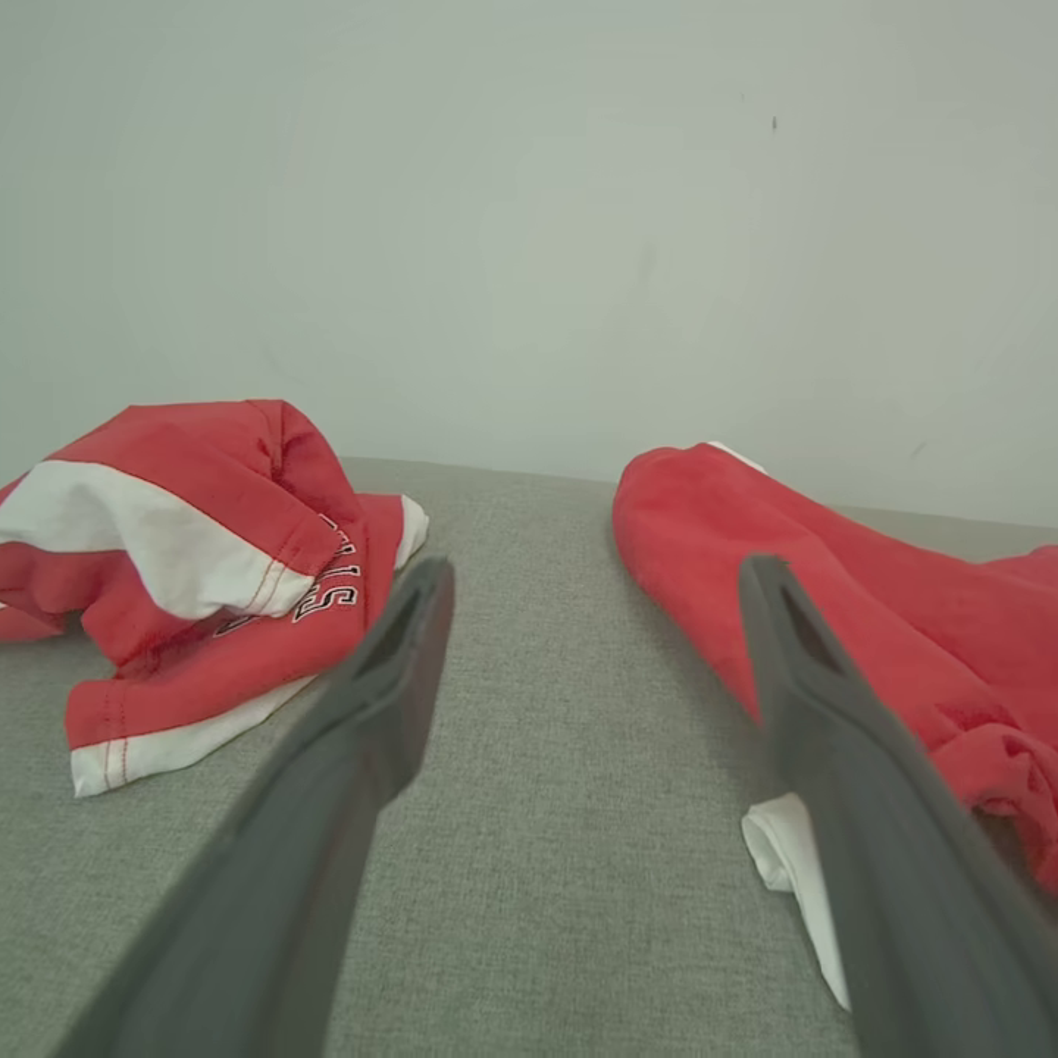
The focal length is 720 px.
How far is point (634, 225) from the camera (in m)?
0.57
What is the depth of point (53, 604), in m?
0.27
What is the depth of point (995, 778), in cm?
19.8
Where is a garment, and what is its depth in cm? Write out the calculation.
Position in the image: (191, 534)
Opposite edges: (82, 437), (259, 720)
Size in pixels = √((259 − 82)² + (720 − 437)²) = 334 px
Real size ≈ 12.9 cm
Distance = focal length × real size ÷ size in pixels = 720 × 12.9 ÷ 334 = 27.8 cm
